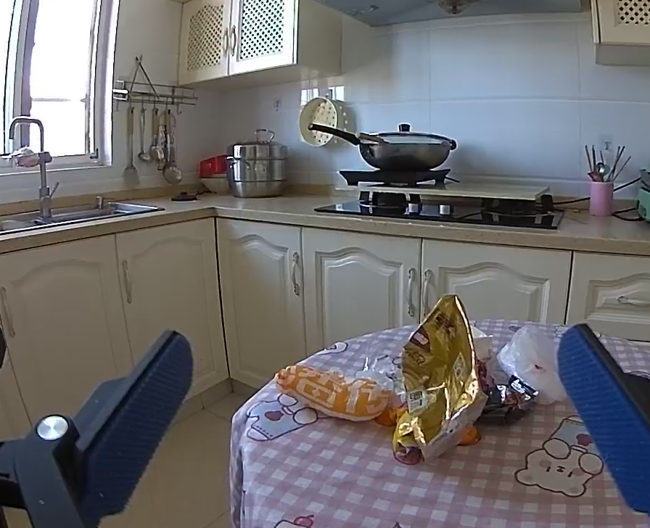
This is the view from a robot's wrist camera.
[INFO] camera depth of the orange wrapper located at [337, 392] (m): 0.5
[INFO] camera depth of the spot at [324, 337] (m): 1.5
[INFO] the gold foil bag located at [439, 392] range from camera (m): 0.4
[INFO] 3D distance between the gold foil bag located at [439, 392] and the dark wrapper located at [508, 396] (m): 0.1
[INFO] deeper of the dark wrapper located at [508, 396] and the spot at [80, 198]: spot at [80, 198]
